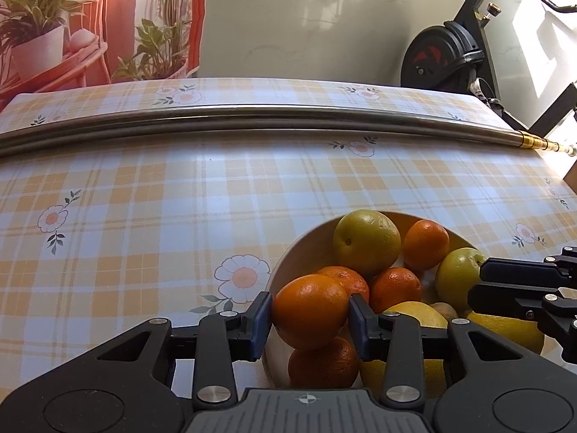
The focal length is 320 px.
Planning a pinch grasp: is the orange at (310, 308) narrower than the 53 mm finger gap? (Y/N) Y
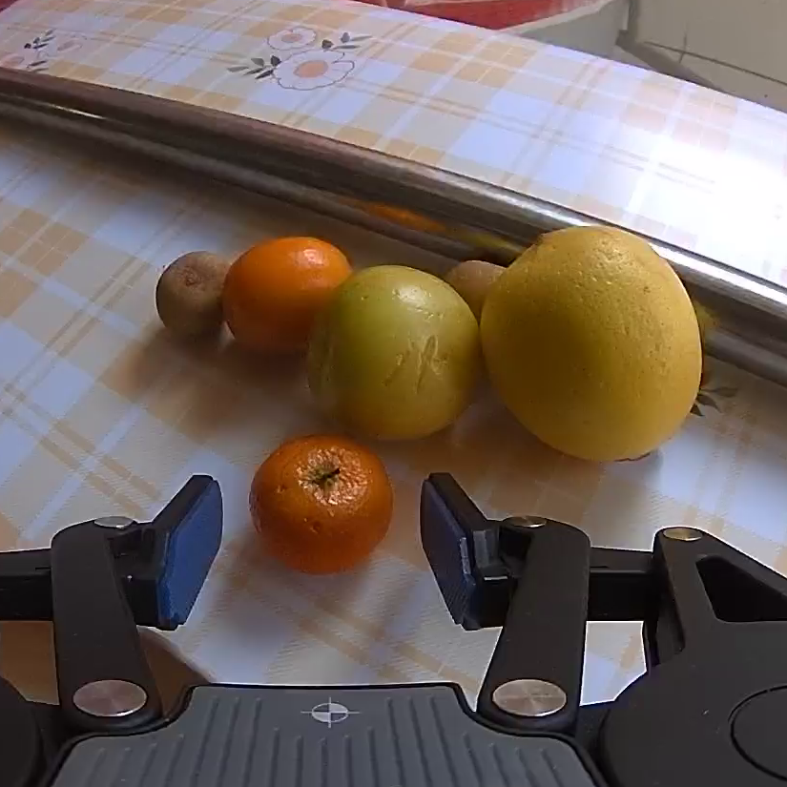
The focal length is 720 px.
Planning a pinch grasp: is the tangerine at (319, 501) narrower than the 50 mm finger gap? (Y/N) Y
